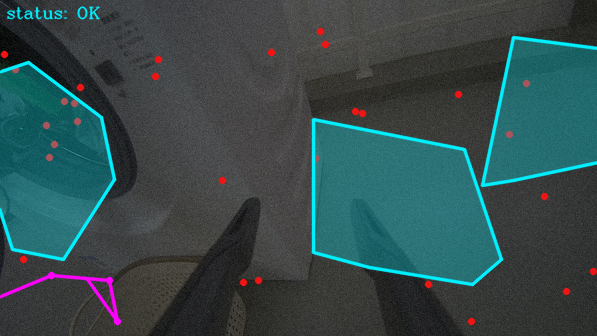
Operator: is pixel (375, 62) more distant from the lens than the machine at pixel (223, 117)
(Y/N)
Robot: Y
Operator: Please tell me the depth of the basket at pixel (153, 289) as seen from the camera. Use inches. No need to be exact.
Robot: 21 inches
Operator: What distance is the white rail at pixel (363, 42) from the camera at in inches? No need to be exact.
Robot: 38 inches
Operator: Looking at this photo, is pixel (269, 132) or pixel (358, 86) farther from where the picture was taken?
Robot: pixel (358, 86)
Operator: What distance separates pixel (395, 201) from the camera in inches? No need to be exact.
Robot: 23 inches
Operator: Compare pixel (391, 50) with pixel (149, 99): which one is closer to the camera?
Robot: pixel (149, 99)
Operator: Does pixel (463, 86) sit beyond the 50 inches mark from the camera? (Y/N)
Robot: N
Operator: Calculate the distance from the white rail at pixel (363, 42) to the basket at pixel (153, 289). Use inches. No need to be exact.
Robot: 45 inches
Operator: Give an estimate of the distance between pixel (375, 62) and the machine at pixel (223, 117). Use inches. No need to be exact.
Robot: 44 inches
